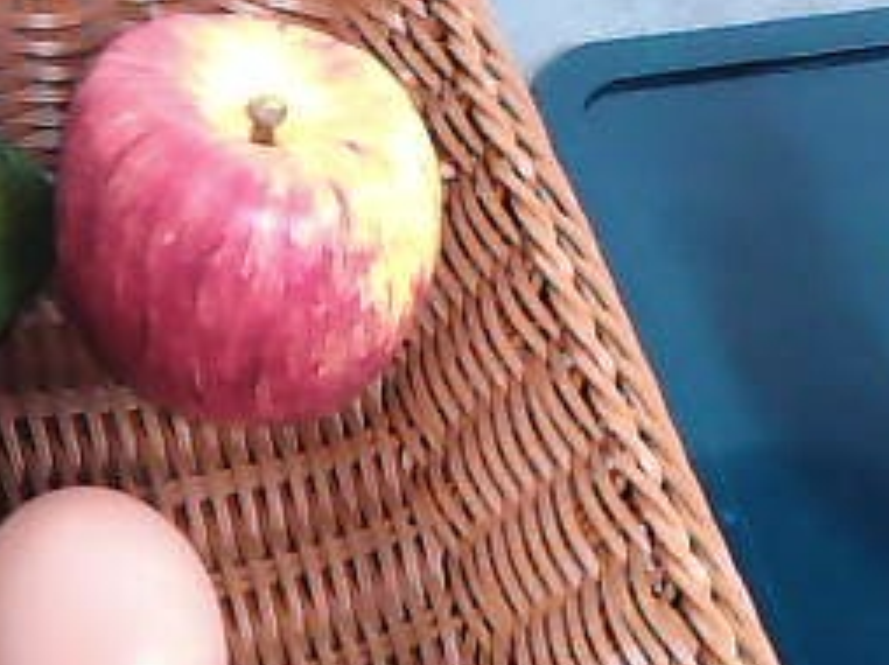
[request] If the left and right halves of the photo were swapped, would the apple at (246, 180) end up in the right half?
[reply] yes
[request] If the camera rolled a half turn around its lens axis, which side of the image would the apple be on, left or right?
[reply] right
